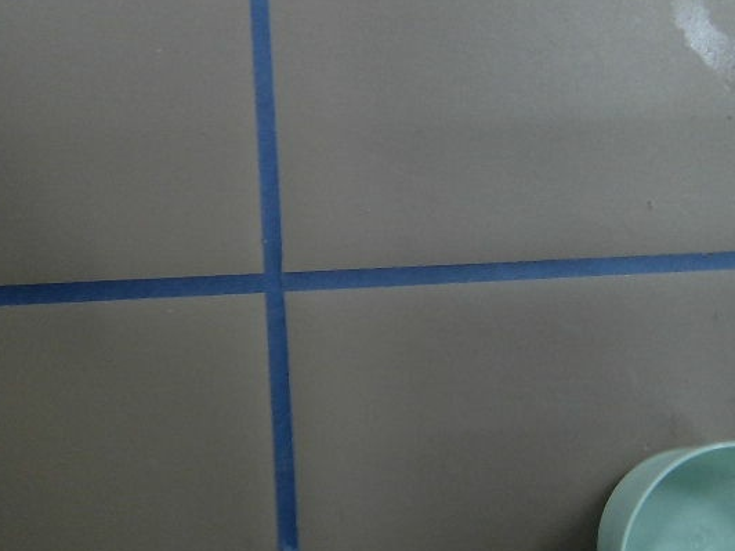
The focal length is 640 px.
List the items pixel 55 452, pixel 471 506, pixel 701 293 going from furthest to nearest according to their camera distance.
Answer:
pixel 701 293 > pixel 471 506 > pixel 55 452

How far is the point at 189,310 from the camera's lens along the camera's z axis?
0.311 m

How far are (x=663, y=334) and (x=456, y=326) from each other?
0.112 meters

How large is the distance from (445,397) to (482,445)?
30 mm

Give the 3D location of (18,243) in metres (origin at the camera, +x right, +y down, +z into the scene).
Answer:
(-0.166, -0.015, 0.304)

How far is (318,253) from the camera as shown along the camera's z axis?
0.322 meters

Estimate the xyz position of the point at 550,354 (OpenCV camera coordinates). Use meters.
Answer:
(0.094, 0.041, 0.332)

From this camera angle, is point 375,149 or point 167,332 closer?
point 167,332

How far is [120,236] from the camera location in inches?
12.23

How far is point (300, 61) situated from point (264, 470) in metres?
0.205

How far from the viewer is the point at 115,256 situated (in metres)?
0.309

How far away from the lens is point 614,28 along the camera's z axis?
0.353 meters

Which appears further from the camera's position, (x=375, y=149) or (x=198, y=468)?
(x=375, y=149)

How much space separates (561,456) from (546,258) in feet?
0.332

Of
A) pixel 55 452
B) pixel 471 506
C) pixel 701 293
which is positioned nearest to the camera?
pixel 55 452

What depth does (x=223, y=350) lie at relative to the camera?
1.022 ft

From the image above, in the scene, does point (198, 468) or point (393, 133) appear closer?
point (198, 468)

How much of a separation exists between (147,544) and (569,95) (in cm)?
31.0

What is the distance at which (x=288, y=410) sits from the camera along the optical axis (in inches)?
12.30

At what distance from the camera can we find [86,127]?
12.33 inches

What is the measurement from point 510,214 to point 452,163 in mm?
40

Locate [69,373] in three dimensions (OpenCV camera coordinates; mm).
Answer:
(-140, 46, 302)

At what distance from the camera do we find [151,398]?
30.5 cm
